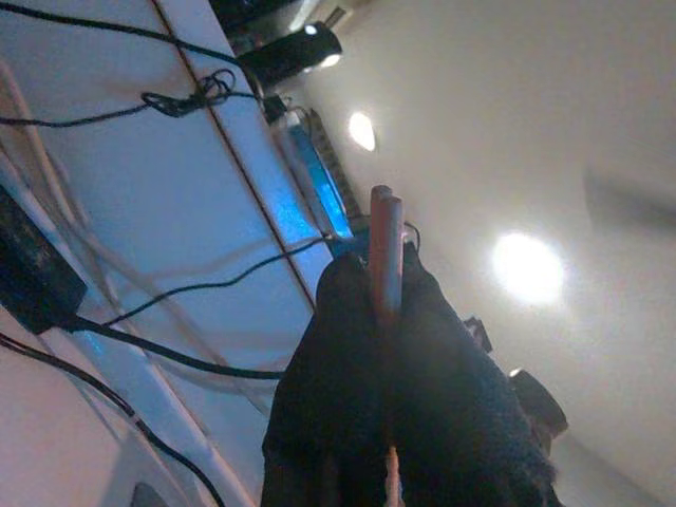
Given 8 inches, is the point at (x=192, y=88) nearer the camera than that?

No

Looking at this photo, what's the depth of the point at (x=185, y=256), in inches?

15.7 inches

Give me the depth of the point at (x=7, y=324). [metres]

0.303 metres

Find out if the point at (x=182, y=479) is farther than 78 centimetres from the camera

No

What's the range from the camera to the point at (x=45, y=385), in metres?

0.310 metres

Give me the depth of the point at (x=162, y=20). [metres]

0.346 metres

